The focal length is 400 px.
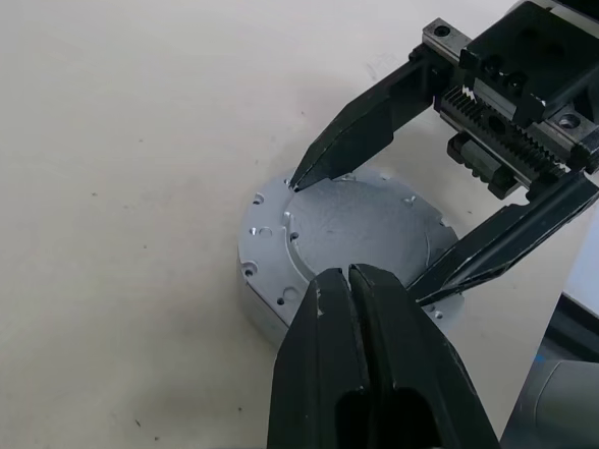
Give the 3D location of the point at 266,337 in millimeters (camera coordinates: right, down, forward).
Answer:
(-13, 45, 159)

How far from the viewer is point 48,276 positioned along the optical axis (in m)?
0.157

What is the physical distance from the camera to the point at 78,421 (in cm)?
13.1

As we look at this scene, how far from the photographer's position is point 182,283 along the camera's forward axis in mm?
166

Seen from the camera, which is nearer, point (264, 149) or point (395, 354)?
point (395, 354)

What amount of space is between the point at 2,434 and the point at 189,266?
0.082m

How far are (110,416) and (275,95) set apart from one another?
0.624 ft

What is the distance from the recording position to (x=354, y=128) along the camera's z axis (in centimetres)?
16.1

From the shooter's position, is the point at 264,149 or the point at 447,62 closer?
the point at 447,62

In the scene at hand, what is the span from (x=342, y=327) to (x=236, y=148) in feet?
0.533

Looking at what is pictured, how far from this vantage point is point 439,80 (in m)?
0.160

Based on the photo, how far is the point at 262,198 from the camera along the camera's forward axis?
16.2cm

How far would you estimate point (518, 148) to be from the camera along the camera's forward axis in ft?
0.462

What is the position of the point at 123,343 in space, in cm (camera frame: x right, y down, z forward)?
(-6.5, 4.4, 14.8)

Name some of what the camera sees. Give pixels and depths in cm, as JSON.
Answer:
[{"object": "lid", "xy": [355, 232], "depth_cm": 15.5}]

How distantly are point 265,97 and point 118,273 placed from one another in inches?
5.40

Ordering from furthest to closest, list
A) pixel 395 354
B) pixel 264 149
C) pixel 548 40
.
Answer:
pixel 264 149 → pixel 548 40 → pixel 395 354

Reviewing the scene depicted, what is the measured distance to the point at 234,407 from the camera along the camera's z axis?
0.143m
